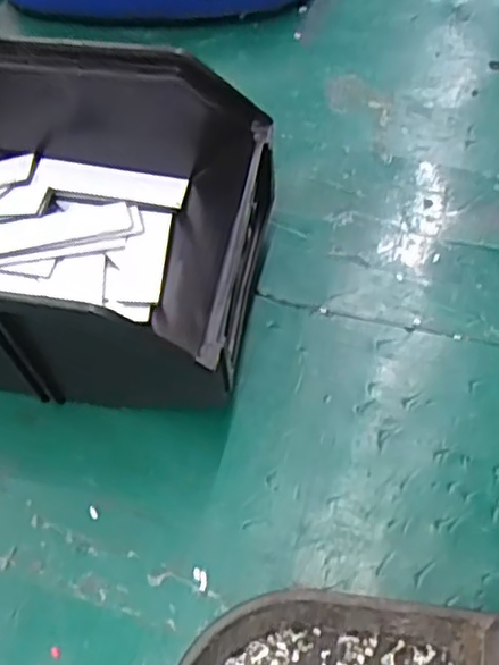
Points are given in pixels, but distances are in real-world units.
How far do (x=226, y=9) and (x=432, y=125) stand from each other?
11.5 cm

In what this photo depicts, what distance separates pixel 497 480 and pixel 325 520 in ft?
0.188

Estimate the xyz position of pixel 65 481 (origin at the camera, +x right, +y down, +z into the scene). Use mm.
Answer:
(-63, 51, 255)

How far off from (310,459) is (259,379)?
0.035 m

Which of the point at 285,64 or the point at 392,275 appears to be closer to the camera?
the point at 392,275

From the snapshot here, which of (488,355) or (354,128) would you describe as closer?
(488,355)

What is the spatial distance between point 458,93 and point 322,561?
21.4 cm

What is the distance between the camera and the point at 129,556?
24.1cm

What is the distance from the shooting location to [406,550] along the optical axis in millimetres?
237

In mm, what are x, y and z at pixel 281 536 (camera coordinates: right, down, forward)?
(10, 66, 242)

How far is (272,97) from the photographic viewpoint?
34.9cm

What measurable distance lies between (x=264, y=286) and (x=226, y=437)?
6.4 cm

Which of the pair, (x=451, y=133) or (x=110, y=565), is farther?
(x=451, y=133)

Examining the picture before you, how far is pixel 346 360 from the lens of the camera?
0.891 ft

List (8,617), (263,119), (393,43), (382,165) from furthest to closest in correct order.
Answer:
(393,43) > (382,165) > (263,119) > (8,617)

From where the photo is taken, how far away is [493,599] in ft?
0.746

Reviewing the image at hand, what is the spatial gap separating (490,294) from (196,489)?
0.428ft

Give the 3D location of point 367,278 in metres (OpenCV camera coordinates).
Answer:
(0.045, -0.021, 0.288)

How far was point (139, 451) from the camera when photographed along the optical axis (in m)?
0.258

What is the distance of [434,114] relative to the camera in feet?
1.081

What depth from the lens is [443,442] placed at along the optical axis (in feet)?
0.830

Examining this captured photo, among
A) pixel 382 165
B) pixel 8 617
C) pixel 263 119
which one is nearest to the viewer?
pixel 8 617

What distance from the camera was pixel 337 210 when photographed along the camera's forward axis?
304mm
